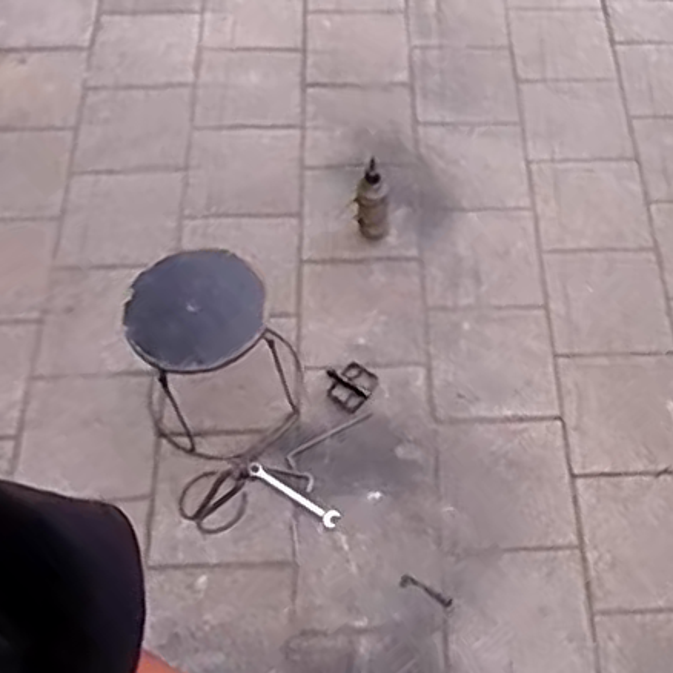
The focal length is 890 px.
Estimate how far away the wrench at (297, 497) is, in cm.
159.9
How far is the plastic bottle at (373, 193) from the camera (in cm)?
179.9
